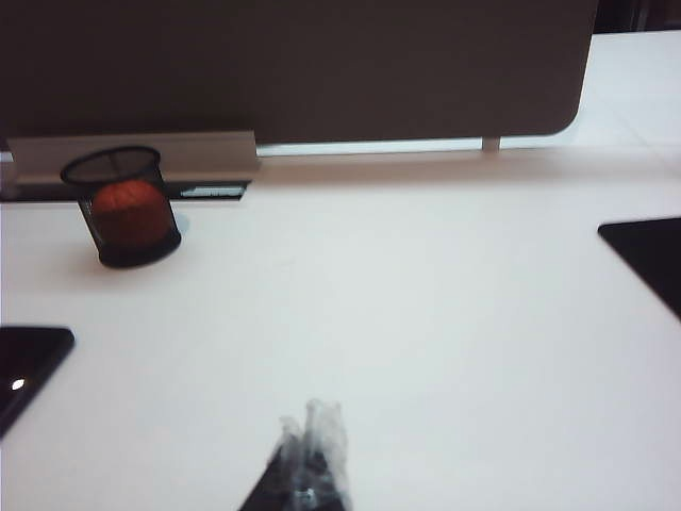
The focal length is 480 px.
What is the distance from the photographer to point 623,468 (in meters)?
0.277

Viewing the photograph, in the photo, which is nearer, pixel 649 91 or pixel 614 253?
pixel 614 253

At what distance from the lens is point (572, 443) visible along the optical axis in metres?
0.294

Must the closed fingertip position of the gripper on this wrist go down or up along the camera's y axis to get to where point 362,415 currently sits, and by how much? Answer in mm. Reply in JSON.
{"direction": "down", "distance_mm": 70}

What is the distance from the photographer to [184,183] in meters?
0.663

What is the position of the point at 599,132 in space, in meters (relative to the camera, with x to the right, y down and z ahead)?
(0.364, -0.175, 0.701)

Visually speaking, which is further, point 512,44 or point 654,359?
point 512,44

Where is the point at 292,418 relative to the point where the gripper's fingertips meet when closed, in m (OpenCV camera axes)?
(-0.028, 0.073, 0.228)

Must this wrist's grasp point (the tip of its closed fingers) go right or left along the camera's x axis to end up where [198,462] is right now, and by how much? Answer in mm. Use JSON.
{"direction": "left", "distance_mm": 83}

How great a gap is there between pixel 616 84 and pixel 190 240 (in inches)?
31.57

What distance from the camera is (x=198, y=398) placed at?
1.133 feet

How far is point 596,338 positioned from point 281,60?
490 mm

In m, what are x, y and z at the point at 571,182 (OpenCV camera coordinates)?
(0.269, -0.085, 0.580)

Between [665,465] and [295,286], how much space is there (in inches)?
11.85

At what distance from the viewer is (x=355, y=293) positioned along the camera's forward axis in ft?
1.417

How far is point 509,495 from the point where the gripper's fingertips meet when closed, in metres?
0.223

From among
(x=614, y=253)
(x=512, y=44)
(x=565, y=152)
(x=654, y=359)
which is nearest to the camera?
(x=654, y=359)

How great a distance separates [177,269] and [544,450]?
1.191 feet

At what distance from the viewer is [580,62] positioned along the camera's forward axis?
591 mm

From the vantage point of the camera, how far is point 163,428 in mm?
326

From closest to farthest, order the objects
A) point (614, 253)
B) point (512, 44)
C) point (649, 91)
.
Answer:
point (614, 253) < point (512, 44) < point (649, 91)

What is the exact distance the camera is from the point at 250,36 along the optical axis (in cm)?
61.3

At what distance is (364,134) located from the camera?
67.3 centimetres

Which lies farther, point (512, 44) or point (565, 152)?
point (565, 152)

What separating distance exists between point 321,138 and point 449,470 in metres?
0.502

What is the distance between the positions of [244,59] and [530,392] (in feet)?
1.728

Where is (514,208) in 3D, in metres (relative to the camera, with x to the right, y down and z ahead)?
(0.187, -0.051, 0.541)
